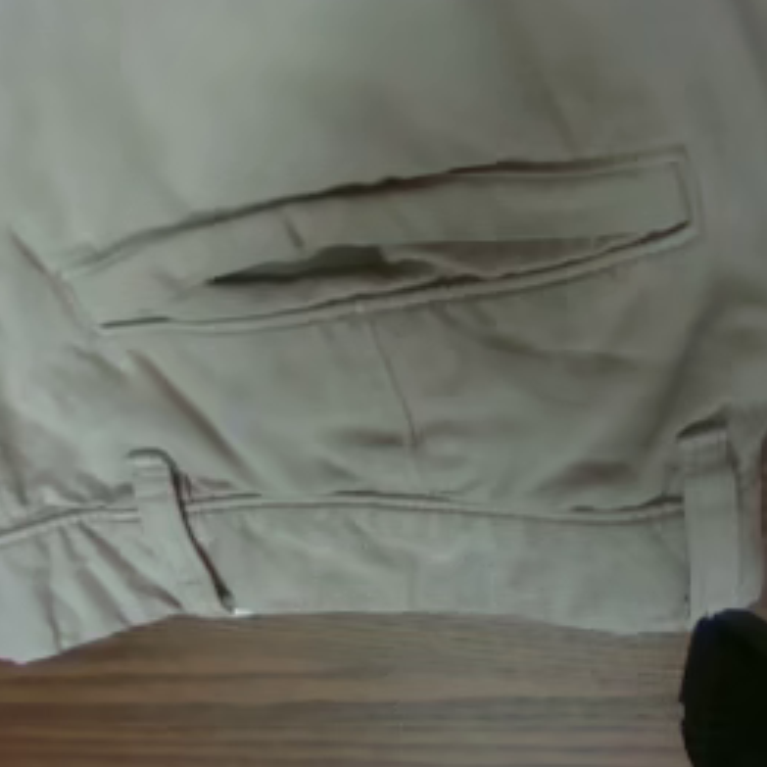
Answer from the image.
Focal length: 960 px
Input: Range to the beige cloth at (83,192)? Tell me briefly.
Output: Somewhere near 24.1 cm.
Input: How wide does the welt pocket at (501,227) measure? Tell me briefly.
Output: Around 3.0 cm across.
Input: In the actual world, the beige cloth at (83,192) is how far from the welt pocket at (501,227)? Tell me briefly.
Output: My estimate is 10.3 cm.
